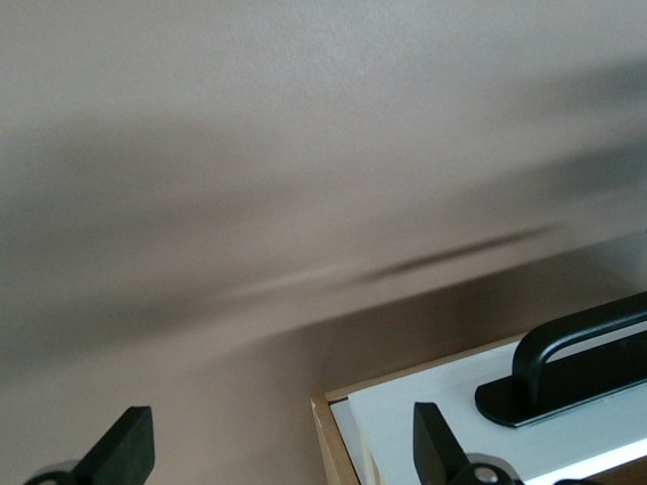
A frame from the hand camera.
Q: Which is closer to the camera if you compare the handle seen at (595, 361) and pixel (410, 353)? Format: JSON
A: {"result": "handle seen at (595, 361)"}
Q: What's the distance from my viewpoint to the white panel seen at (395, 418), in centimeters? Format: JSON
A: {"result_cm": 21.5}
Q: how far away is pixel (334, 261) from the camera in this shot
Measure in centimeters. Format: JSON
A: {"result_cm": 33.4}
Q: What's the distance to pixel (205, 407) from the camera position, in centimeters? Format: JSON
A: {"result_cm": 34.6}
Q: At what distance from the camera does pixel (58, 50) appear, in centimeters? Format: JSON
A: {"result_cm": 24.8}
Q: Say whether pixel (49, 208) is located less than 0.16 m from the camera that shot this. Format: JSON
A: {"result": false}
